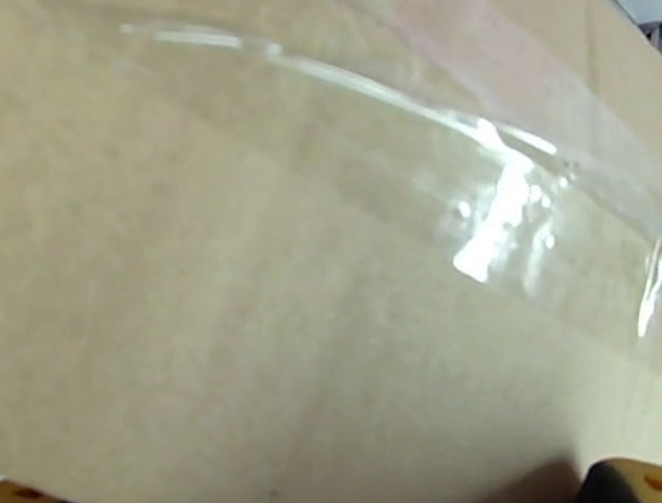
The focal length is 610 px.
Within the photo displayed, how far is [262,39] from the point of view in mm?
76

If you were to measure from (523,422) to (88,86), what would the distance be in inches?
3.16

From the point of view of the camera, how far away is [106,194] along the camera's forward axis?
64 millimetres

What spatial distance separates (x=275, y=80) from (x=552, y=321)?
60 millimetres

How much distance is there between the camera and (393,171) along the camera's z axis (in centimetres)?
8.4

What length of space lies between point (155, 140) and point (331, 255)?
0.03m

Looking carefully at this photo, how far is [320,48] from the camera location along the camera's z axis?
0.265ft

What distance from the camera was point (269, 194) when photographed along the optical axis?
0.07m

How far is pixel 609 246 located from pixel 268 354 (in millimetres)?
71

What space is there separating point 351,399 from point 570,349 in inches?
1.73

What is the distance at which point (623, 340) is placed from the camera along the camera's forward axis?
107 millimetres

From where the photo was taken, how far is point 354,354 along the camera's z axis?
0.259 ft

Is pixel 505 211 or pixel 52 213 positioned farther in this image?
pixel 505 211

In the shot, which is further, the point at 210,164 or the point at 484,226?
the point at 484,226

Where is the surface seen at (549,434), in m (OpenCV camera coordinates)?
(0.037, 0.032, 0.095)

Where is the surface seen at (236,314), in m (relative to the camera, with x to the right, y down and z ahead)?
(-0.011, 0.007, 0.071)

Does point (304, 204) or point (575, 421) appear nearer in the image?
point (304, 204)

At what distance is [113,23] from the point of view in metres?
0.07

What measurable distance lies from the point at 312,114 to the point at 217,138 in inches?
0.55

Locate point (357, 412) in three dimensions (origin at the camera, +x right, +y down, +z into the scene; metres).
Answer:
(0.003, 0.021, 0.079)

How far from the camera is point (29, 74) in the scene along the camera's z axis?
0.197 ft
